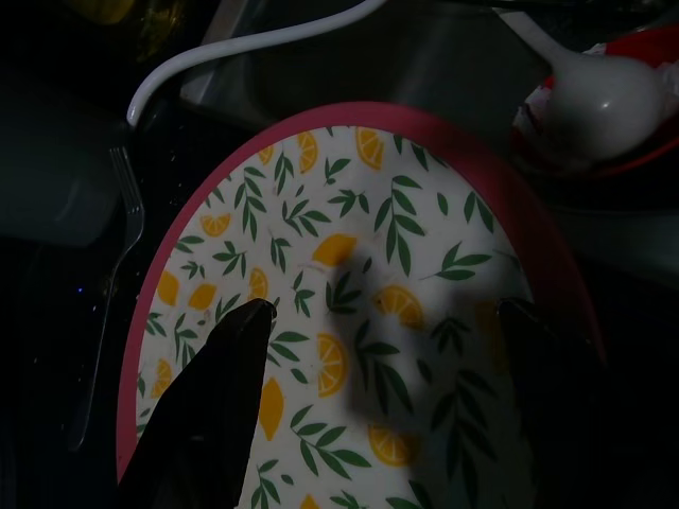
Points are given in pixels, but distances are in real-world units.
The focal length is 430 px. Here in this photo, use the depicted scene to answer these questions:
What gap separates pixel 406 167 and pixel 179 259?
0.411ft

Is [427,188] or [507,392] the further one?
[427,188]

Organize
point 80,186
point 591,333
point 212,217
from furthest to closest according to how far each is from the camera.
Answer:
point 80,186 → point 212,217 → point 591,333

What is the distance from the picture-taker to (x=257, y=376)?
0.099 meters

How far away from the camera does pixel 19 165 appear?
25.9cm

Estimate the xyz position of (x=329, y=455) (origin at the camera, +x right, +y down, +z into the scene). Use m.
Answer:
(-0.005, 0.067, 0.142)

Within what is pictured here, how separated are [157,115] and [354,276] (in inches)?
8.75

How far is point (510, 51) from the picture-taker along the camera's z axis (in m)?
0.359

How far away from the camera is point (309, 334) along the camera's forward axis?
0.522ft

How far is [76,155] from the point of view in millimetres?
278

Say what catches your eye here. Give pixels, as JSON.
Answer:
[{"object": "clear plastic fork", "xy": [133, 221]}]

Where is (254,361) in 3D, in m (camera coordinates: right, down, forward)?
(-0.020, 0.024, 0.097)

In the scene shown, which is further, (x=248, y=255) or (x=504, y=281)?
(x=248, y=255)

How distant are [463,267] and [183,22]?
0.331 metres

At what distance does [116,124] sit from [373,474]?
28.5 centimetres

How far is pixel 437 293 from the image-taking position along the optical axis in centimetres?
13.1

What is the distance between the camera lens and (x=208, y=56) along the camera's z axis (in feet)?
0.927

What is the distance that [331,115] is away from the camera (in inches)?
6.79
